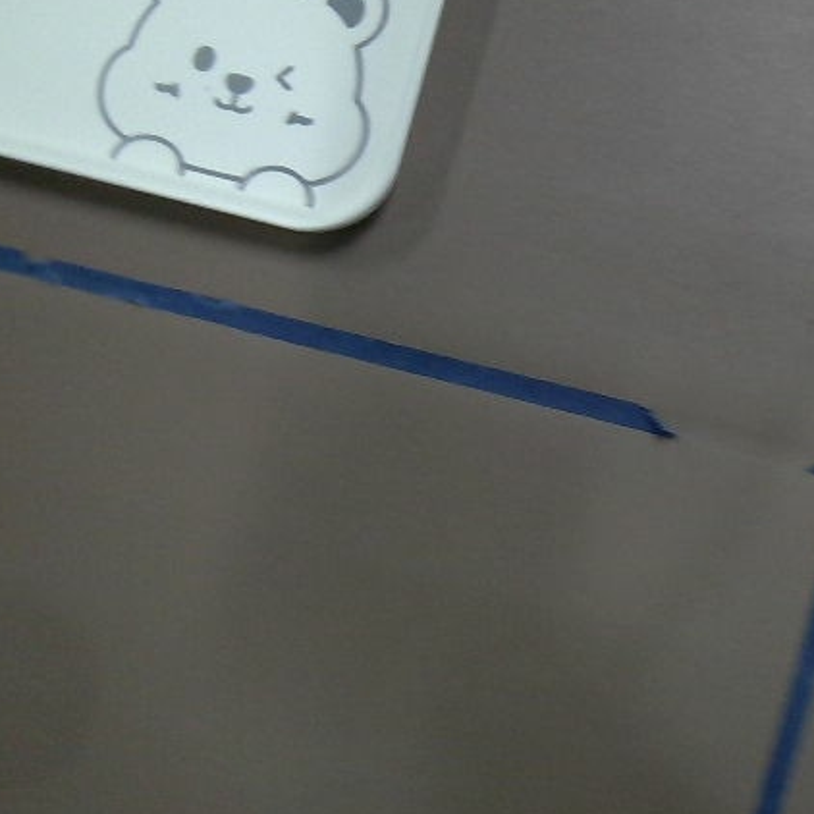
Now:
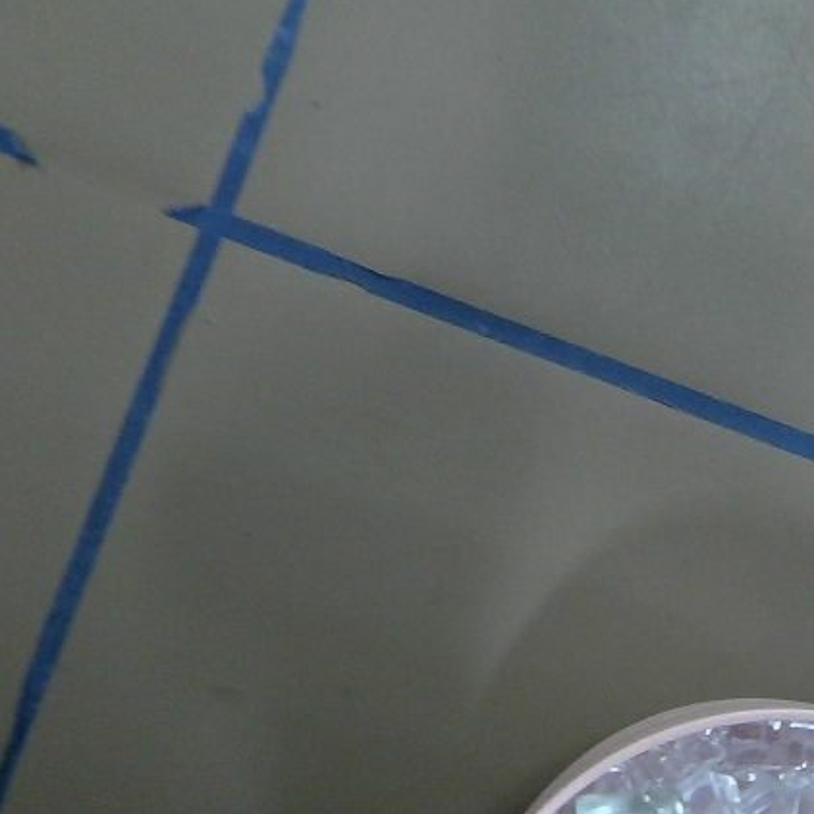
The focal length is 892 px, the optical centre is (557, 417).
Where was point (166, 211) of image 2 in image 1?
[811, 469]
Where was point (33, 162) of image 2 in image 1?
[670, 436]
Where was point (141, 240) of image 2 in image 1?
[789, 500]
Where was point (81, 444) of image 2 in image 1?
[752, 713]
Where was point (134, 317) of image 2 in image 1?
[790, 579]
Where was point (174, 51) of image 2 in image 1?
[800, 305]
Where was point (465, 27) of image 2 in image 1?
out of view
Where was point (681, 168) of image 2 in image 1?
out of view
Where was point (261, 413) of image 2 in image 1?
out of view
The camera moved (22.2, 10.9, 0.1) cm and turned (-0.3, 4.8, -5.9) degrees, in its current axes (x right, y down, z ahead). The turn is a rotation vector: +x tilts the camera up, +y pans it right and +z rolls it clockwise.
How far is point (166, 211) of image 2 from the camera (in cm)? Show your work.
In image 1: (811, 469)
Lens distortion: small
Without the rotation = (811, 469) rotated by (0.3, -4.8, 5.9) degrees = (726, 485)
Disparity in x = 726 - 166 = 560 px
Pixels from centre = 726 - 557 = 169 px
Depth = (focal length × move right - pixels from centre × move ahead) / disparity = (892 × 22.2 - 169 × 0.1) / 560 = (19802.4 - 16.9) / 560 = 19785.5 / 560 = 35.3 cm
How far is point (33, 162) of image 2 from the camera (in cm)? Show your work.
In image 1: (670, 436)
Lens distortion: small
Without the rotation = (670, 436) rotated by (0.3, -4.8, 5.9) degrees = (593, 439)
Disparity in x = 593 - 33 = 560 px
Pixels from centre = 593 - 557 = 36 px
Depth = (focal length × move right - pixels from centre × move ahead) / disparity = (892 × 22.2 - 36 × 0.1) / 560 = (19802.4 - 3.6) / 560 = 19798.8 / 560 = 35.4 cm
